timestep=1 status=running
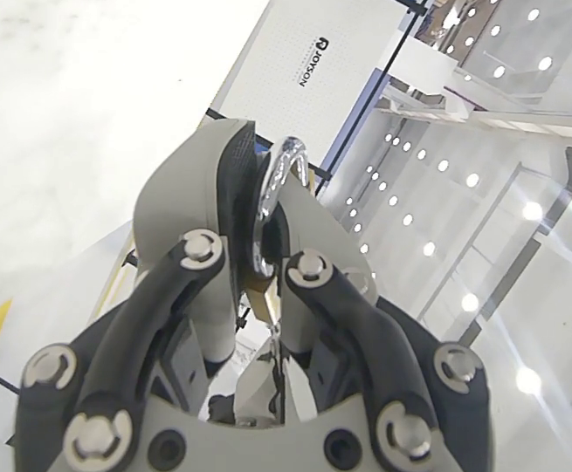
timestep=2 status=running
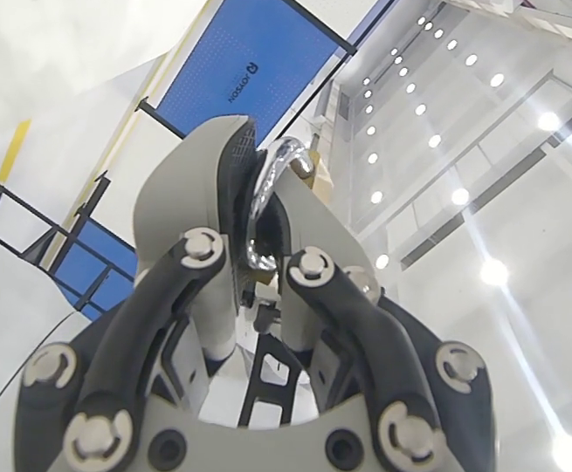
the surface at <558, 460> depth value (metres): 7.09
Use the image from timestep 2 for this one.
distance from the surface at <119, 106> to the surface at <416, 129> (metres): 8.27
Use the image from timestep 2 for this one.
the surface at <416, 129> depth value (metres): 9.93
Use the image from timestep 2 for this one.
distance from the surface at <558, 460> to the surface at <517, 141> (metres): 5.51
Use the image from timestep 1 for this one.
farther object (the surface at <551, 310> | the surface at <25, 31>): surface at <551, 310>
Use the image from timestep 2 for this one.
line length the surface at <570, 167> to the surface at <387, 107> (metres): 4.68
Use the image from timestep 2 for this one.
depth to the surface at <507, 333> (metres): 7.88
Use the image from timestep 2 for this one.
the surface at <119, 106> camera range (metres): 3.17
